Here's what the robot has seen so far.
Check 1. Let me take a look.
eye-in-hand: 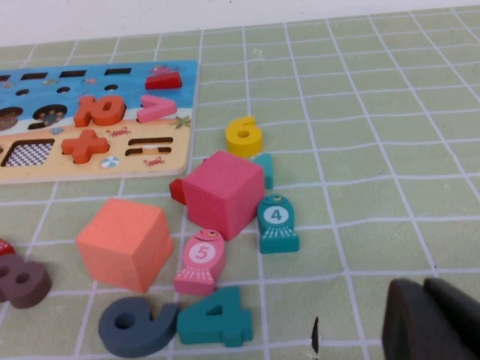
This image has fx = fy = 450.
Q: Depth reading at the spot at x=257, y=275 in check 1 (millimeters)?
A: 266
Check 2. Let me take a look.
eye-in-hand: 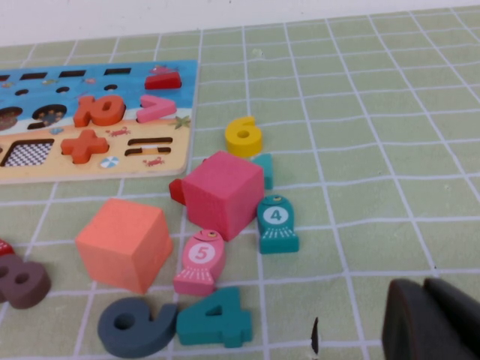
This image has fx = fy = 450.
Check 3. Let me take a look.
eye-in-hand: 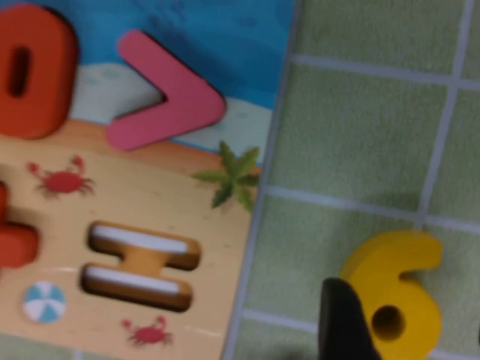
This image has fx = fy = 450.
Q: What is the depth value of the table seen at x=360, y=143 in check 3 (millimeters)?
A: 168
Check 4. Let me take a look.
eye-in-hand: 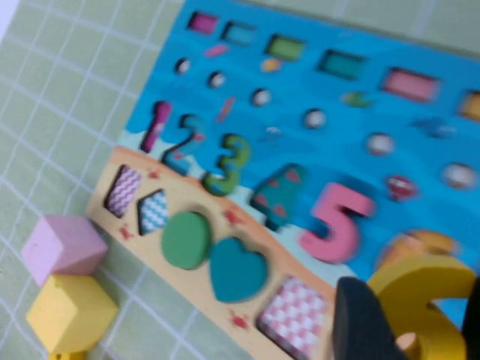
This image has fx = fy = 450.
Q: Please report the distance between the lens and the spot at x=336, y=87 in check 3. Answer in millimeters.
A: 166
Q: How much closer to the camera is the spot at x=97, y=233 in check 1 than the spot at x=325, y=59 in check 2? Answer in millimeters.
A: 225
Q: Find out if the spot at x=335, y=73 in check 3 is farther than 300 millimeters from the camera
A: Nope.
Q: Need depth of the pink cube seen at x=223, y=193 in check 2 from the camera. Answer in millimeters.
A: 265
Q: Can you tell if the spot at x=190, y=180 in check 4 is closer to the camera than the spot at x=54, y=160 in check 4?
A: Yep.
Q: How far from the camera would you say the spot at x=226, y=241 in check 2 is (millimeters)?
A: 286
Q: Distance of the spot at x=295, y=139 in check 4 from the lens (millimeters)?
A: 259
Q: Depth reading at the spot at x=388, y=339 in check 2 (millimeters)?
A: 112
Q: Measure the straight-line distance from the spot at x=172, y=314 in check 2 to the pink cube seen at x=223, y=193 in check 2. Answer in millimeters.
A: 73
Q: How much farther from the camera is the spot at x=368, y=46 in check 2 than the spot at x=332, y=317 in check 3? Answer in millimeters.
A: 401
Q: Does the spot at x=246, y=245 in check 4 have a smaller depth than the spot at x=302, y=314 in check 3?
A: Nope.
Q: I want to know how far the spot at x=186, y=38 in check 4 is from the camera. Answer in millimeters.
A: 318
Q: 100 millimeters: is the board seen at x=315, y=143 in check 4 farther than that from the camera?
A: Yep.
